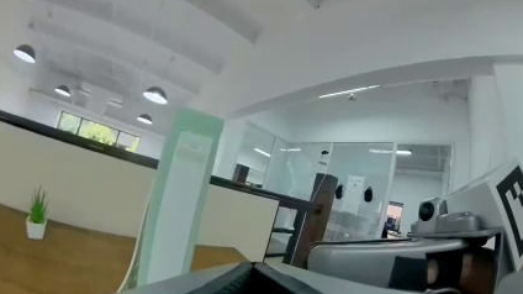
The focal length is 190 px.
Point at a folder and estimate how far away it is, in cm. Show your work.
Pixel: (179, 208)
Opposite edges: (149, 195), (202, 207)
Size in the image = √((202 − 149)² + (207 − 195)²) = 54 px
Physical size ≈ 4.5 cm
Depth = focal length × physical size ÷ size in the image = 190 × 4.5 ÷ 54 = 15.8 cm
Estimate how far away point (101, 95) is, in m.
4.18
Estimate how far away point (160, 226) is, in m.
0.14
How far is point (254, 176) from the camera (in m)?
4.10
